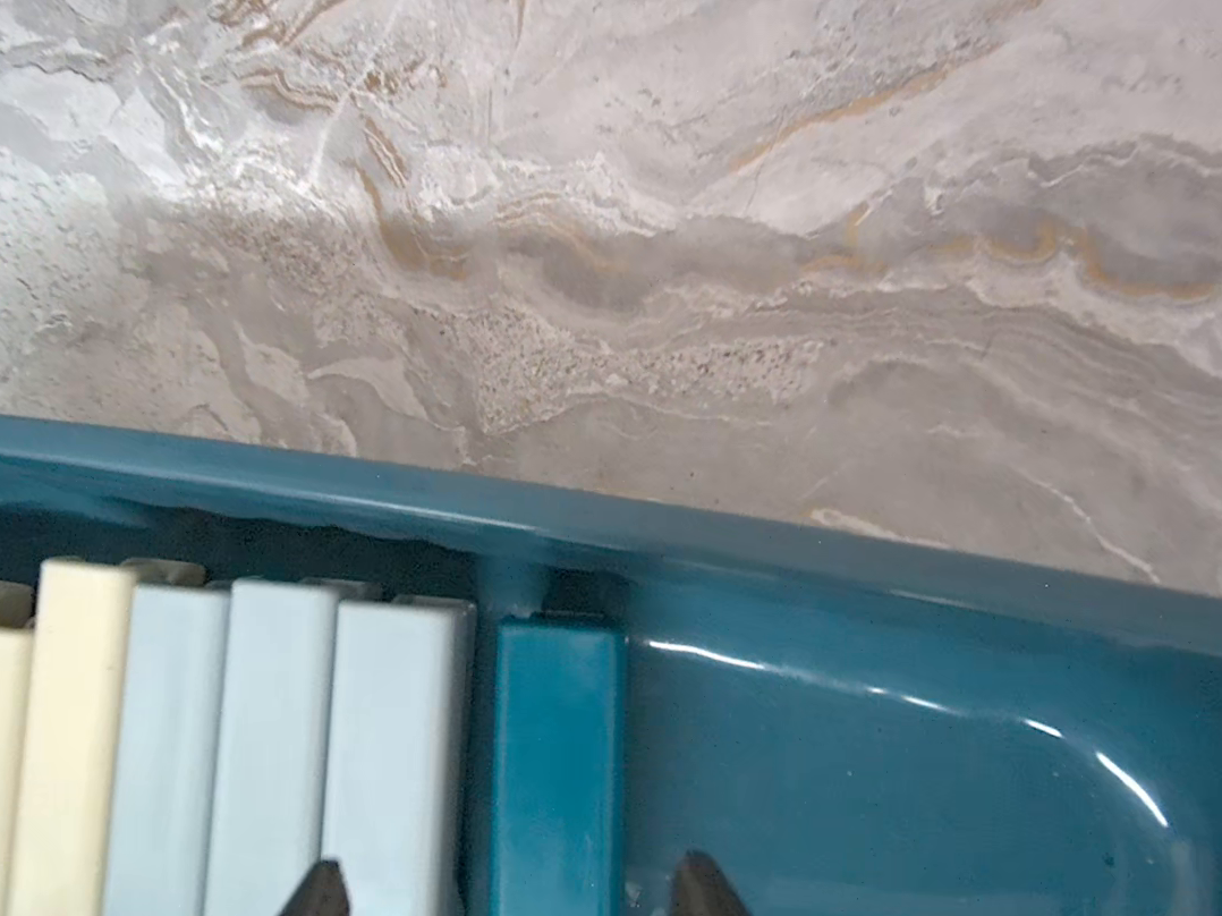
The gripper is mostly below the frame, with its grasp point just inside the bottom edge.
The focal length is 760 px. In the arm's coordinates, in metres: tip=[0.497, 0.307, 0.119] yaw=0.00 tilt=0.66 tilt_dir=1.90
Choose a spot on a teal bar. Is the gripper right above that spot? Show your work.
Teal bar: at (553, 800)
Spot straight below the gripper: (594, 788)
Gap right in the image ≈ -0.009 m
Gap up in the image ≈ -0.002 m
Image right, in the arm's axes = (cos(yaw), sin(yaw)) = (cos(0.00), sin(0.00)) = (1.000, 0.000)
Image up, in the arm's axes = (-sin(yaw), cos(yaw)) = (0.000, 1.000)
Move = gap right × image right + gap up × image up = -0.009 × (1.000, 0.000) + (-0.002) × (0.000, 1.000) = (-0.009, -0.002) m
Goal = tip + move = (0.497, 0.307) + (-0.009, -0.002) = (0.488, 0.305) m
Distance to move = √((-0.009)² + (-0.002)²) = 0.009 m
Lined up (within 0.02 m)? 0.009 < 0.02, so yes
